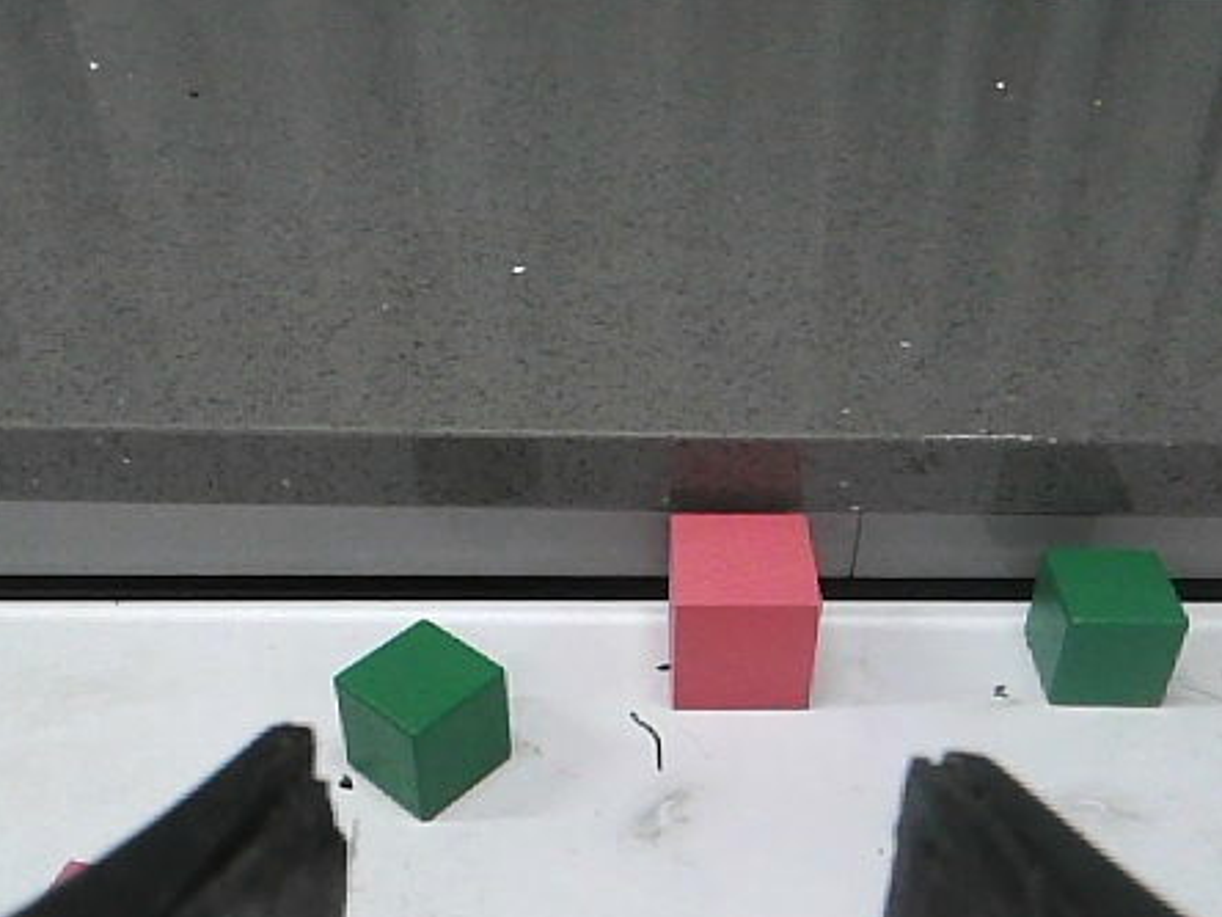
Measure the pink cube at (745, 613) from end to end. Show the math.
Real size ≈ 8.2 cm
Edge pixels: (745, 516), (745, 709)
Size in pixels = 709 − 516 = 193 px
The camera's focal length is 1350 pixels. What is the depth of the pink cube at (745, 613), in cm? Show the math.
Depth = focal length × real size / size in pixels = 1350 × 8.2 / 193 = 57.4 cm
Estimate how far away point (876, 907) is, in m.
0.494
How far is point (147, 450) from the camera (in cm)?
57.9
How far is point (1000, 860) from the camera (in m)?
0.096
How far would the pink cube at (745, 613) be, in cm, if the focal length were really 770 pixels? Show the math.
Depth = focal length × real size / size in pixels = 770 × 8.2 / 193 = 32.7 cm
